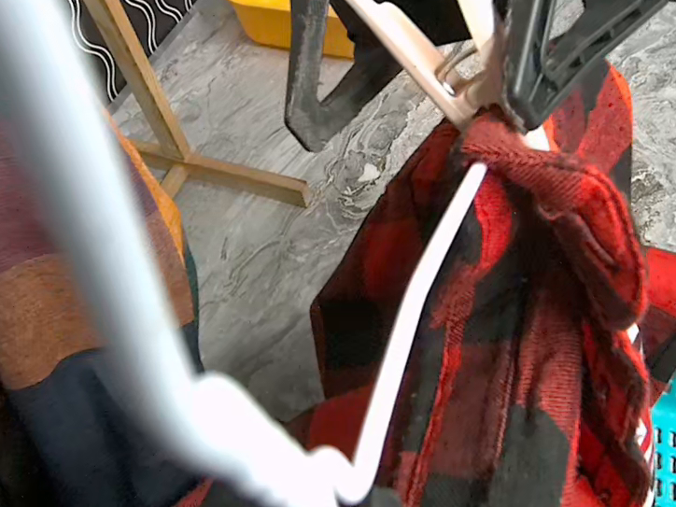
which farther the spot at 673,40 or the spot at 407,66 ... The spot at 673,40.
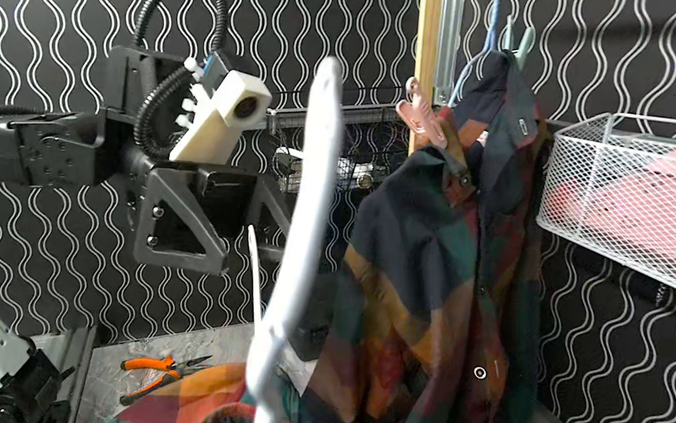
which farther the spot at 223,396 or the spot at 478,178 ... The spot at 478,178.
